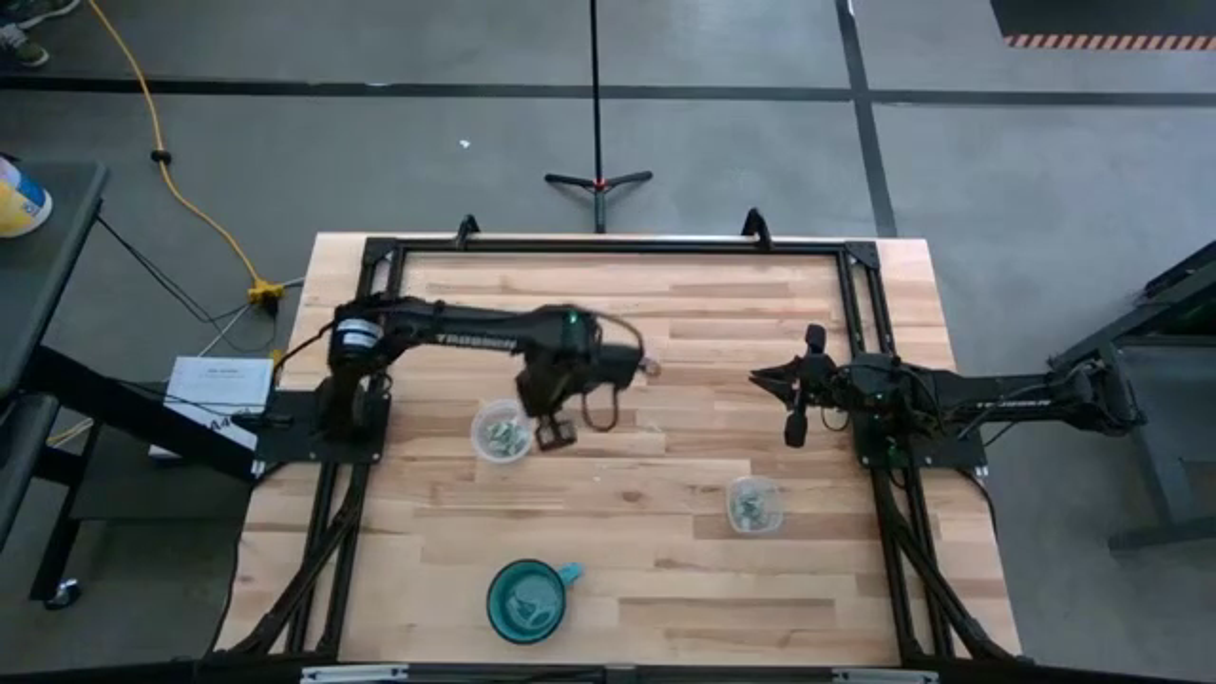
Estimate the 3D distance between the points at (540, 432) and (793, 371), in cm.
39.7
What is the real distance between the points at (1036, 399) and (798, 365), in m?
0.309
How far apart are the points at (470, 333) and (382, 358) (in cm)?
10.5
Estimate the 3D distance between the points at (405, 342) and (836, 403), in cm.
61.3
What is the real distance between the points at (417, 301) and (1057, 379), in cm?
83.5
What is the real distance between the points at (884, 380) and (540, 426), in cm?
46.7
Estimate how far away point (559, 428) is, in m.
0.849
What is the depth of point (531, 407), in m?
0.884
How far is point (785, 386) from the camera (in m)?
0.920
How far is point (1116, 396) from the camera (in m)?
0.822
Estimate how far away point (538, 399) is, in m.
0.854
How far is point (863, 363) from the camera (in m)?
0.819
